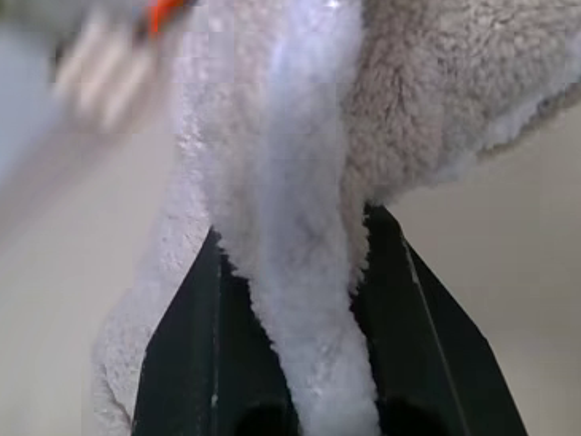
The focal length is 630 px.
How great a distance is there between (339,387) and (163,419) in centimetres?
1.6

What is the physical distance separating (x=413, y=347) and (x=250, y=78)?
0.102ft

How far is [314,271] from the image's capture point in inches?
2.44

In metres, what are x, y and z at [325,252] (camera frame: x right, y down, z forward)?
(0.003, 0.003, 0.062)

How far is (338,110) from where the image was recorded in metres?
0.06

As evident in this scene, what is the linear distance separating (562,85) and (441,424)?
0.04 metres

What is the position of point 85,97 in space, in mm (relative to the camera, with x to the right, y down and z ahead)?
(-197, -116, 588)

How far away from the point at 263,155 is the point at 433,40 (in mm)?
26

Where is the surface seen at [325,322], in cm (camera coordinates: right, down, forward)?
(0.3, 1.0, 6.2)

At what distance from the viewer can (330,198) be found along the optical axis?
62 mm

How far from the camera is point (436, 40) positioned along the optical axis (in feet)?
0.23

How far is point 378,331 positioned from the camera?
6.4 centimetres

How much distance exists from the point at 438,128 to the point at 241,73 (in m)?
0.02

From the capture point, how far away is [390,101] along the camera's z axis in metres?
0.07

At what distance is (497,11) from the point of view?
7.0cm

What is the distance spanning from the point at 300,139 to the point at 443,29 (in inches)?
0.96

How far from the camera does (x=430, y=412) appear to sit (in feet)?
0.20

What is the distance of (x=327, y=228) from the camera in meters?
0.06
